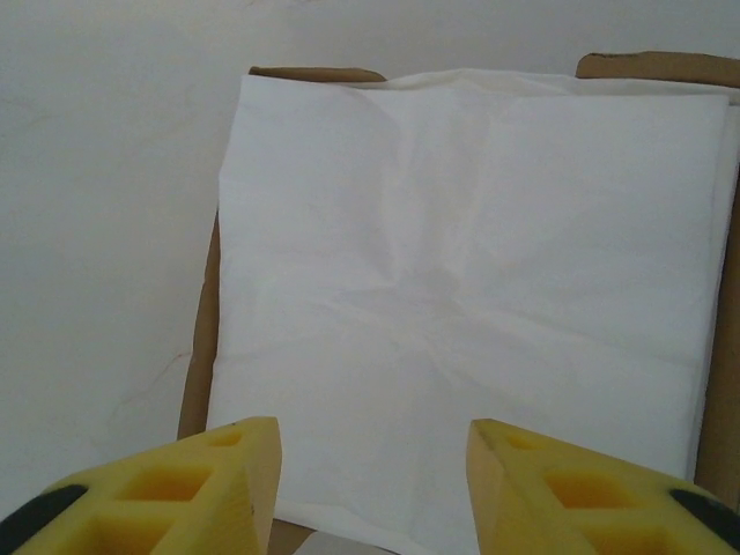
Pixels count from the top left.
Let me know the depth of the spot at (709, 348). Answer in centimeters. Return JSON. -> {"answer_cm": 15.3}
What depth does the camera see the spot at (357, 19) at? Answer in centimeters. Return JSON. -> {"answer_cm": 25.9}
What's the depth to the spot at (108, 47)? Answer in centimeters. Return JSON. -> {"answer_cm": 32.1}
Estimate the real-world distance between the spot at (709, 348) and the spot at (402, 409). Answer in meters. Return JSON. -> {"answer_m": 0.112}
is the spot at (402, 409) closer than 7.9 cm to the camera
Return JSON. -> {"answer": false}
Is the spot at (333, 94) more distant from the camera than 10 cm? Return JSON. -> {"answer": true}
